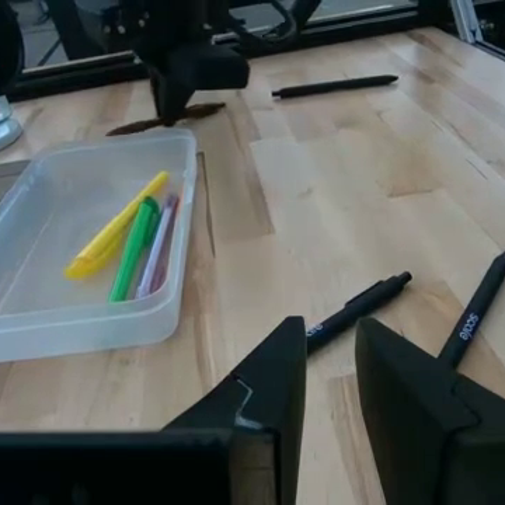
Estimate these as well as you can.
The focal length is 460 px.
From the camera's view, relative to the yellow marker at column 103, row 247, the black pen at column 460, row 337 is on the right.
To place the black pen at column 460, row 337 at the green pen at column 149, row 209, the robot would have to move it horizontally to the left in the image.
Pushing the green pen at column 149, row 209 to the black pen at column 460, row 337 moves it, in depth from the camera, closer
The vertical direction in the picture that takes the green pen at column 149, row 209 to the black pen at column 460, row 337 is down.
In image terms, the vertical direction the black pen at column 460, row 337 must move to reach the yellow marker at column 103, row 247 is up.
